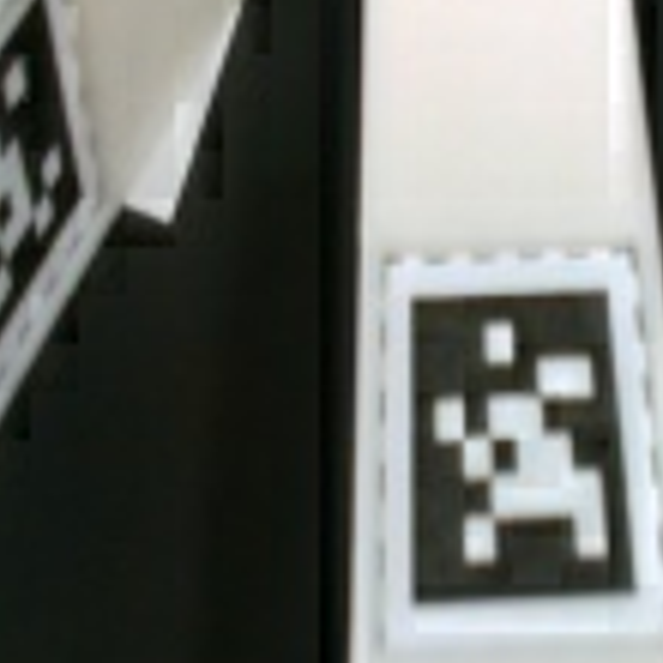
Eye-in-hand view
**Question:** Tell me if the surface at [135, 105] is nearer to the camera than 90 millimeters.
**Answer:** No

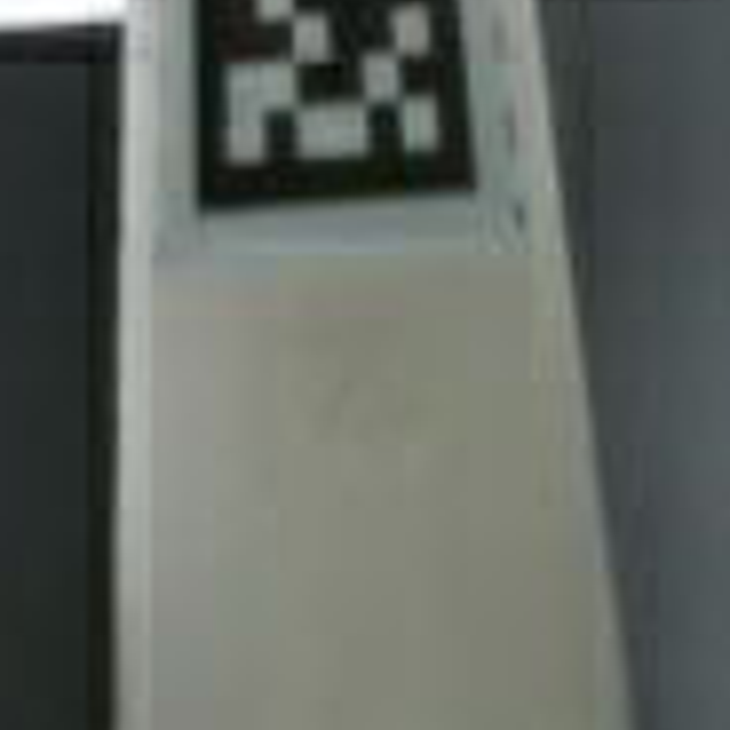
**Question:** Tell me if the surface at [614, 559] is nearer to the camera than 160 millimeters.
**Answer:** No

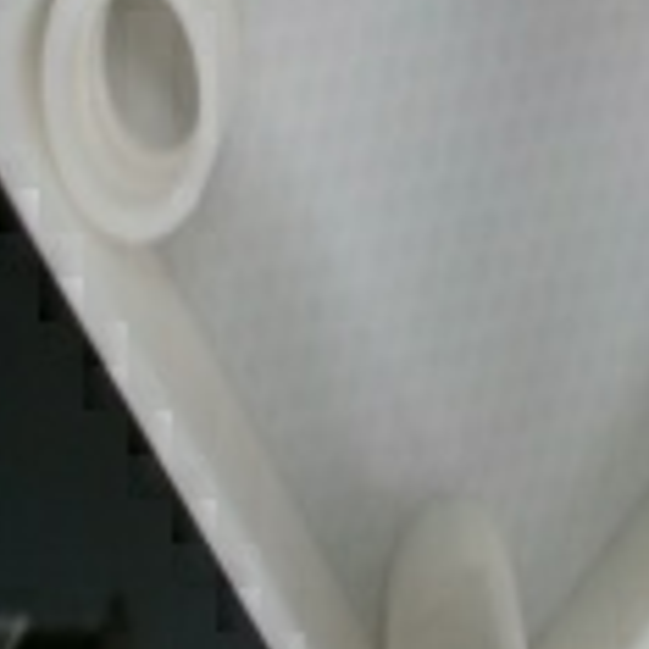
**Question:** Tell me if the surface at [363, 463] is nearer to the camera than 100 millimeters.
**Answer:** No

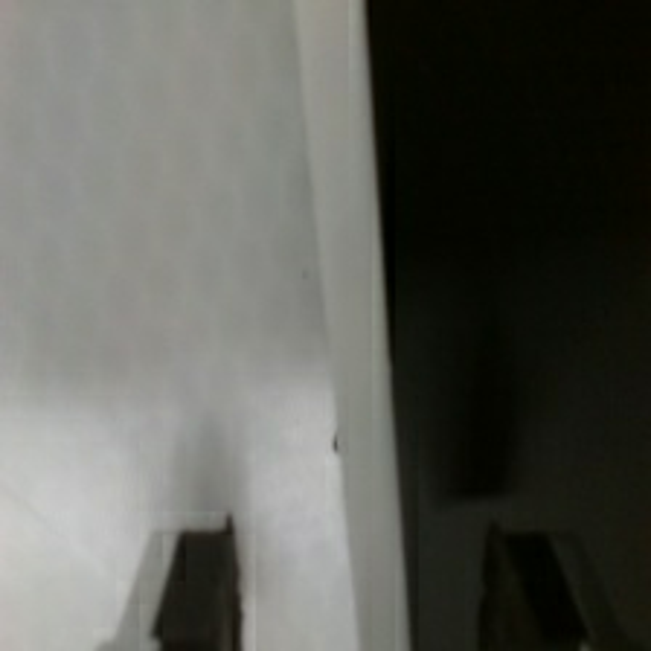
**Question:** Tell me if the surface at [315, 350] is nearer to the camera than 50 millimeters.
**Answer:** No

